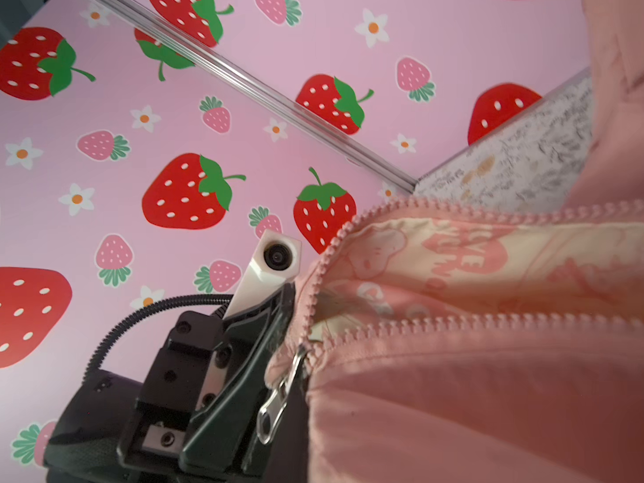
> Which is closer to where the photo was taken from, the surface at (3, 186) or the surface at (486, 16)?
The surface at (486, 16).
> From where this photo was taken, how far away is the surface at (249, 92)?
73.1 cm.
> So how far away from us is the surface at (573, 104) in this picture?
41.0 cm.
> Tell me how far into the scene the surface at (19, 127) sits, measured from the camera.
57.6 cm.
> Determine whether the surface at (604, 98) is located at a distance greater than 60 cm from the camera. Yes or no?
No.
